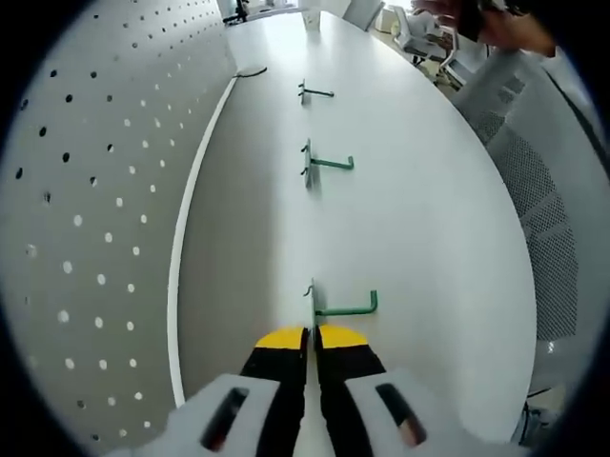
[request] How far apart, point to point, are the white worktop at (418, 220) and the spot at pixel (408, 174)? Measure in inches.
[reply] Roughly 1.8in
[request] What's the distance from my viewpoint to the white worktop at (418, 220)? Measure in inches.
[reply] Roughly 5.7in
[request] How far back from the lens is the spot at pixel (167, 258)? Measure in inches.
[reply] Roughly 5.3in
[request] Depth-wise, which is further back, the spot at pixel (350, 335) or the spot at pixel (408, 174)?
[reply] The spot at pixel (408, 174)
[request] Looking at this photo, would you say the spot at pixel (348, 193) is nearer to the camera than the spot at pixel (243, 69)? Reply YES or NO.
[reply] YES
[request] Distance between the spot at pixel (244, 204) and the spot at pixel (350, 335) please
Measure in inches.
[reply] Roughly 5.1in
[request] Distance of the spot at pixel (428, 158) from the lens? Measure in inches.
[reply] Roughly 6.6in
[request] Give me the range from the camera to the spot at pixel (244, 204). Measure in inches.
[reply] Roughly 6.4in
